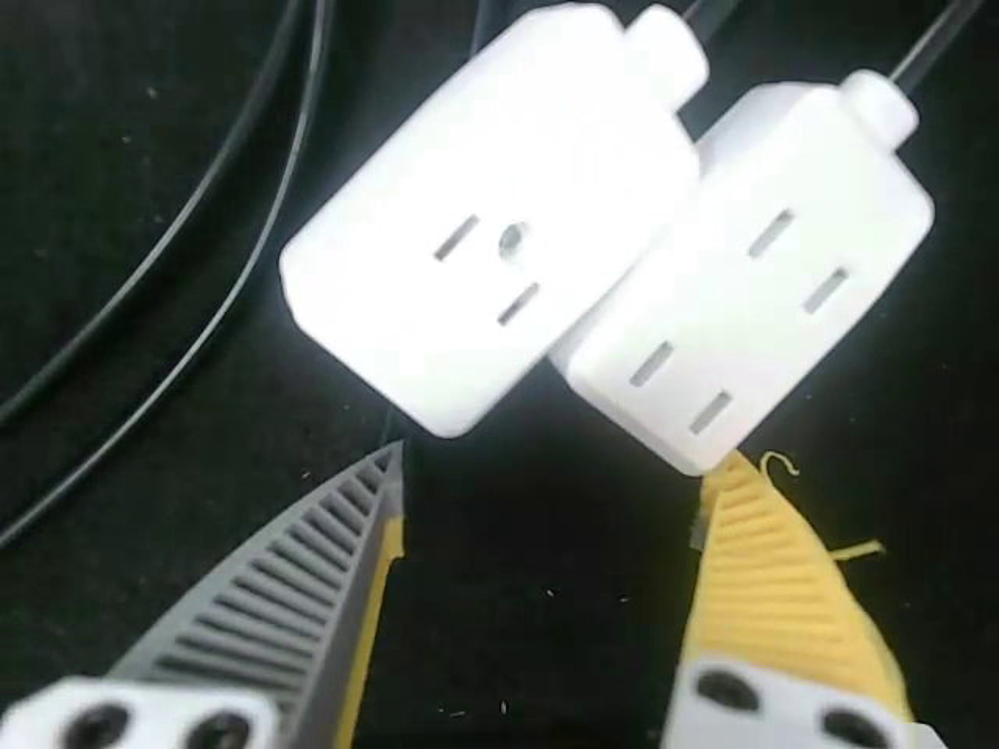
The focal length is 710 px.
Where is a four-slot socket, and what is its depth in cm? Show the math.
Position in the image: (748, 280)
Edge pixels: (628, 430), (892, 82)
Size in the image = sqrt((892 - 628)**2 + (430 - 82)**2) = 437 px
Physical size ~ 5.7 cm
Depth = focal length * physical size / size in the image = 710 * 5.7 / 437 = 9.3 cm
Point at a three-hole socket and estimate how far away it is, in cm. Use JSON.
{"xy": [492, 280], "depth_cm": 8.8}
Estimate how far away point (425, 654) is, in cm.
13.7
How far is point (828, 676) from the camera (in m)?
0.079
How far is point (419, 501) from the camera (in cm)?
12.5
